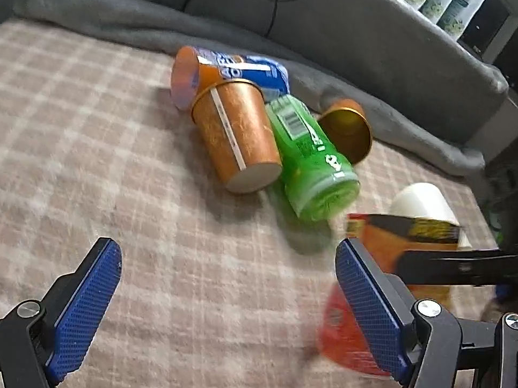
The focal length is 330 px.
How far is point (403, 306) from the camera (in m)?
0.073
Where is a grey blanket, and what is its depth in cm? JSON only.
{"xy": [90, 11], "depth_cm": 35.8}
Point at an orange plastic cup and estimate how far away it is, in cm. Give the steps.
Position in the image: (230, 117)
Edges: (220, 83), (251, 192)
Size in the image = sqrt((251 - 220)^2 + (192 - 83)^2) = 113 px
True size: about 9.9 cm
Depth = focal length * true size / size in the image = 330 * 9.9 / 113 = 28.9 cm
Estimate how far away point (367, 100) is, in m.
0.460
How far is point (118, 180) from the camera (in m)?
0.249
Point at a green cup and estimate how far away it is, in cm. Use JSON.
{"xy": [320, 182], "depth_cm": 26.4}
